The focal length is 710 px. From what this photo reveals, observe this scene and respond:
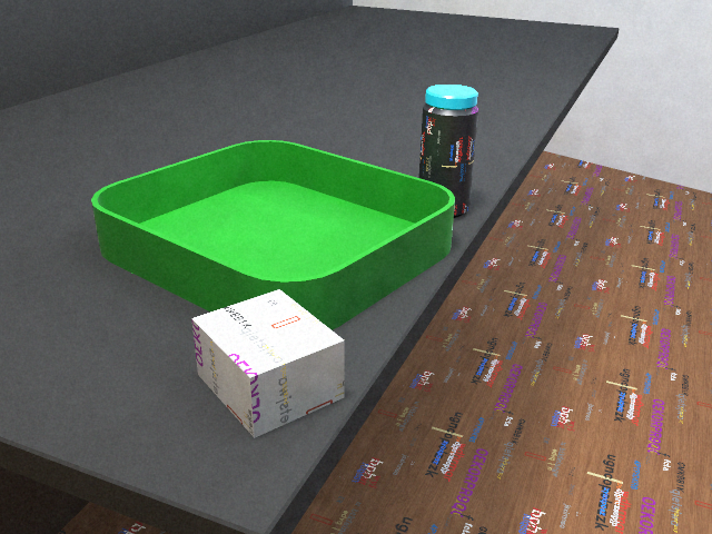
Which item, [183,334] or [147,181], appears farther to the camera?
[147,181]

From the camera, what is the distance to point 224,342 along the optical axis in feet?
1.646

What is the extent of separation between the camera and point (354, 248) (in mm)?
745

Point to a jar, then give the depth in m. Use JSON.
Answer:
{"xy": [450, 140], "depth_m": 0.774}

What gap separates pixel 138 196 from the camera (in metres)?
0.782

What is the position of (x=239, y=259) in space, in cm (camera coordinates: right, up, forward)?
(-11.7, 0.7, 72.0)

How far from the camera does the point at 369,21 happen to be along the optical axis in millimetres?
2046

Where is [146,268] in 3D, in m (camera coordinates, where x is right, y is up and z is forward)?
(-0.198, -0.002, 0.679)

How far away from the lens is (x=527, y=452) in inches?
69.20

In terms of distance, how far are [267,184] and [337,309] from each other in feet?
1.122

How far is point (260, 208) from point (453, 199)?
236 mm

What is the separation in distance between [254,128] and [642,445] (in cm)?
128.8

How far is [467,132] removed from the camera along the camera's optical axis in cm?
77.5

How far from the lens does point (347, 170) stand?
0.840 metres

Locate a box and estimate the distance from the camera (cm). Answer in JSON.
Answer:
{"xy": [269, 361], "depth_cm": 48.2}

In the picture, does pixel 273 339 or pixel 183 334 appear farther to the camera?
pixel 183 334

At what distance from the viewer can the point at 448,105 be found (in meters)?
0.758

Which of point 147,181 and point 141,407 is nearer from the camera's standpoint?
point 141,407

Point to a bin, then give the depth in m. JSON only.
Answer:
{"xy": [276, 228], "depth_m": 0.787}

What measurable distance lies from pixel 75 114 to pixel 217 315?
79.0cm
